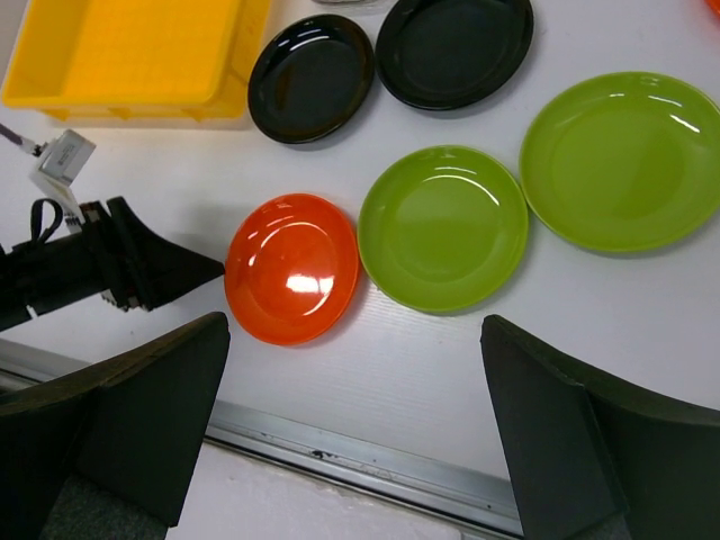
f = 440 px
Prompt: Right or left — which way should the gripper go to line up with the black plate near (448,53)?
Response: right

Prompt: For the lime green plate near (443,218) to end up at the orange plate near (294,261), does it shift right or left?
Response: left

Prompt: The direction from the orange plate near (294,261) to the black plate near (448,53) in the image: down or up?
Response: up

